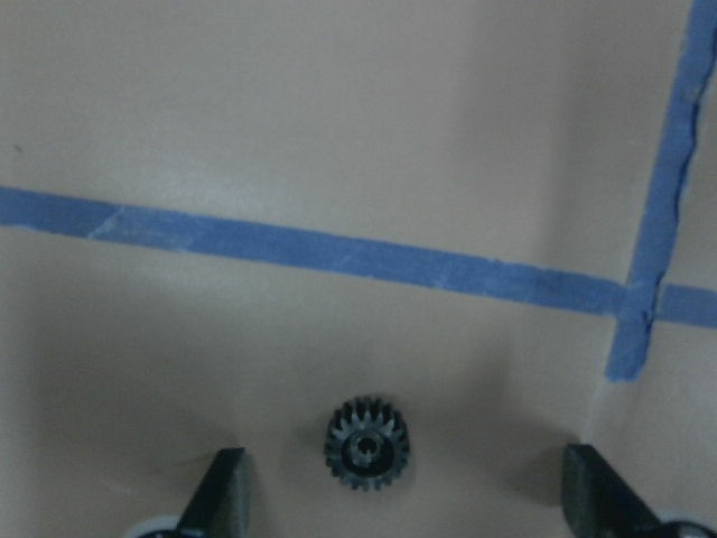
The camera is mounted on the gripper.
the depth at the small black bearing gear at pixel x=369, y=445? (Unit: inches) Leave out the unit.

5.5

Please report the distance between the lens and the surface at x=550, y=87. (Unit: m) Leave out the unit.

0.129

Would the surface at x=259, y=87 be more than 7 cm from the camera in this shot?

yes

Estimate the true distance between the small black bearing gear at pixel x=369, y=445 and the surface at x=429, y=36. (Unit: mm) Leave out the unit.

106

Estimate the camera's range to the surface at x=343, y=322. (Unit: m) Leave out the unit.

0.138

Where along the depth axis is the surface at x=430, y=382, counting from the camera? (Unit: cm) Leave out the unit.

14.0

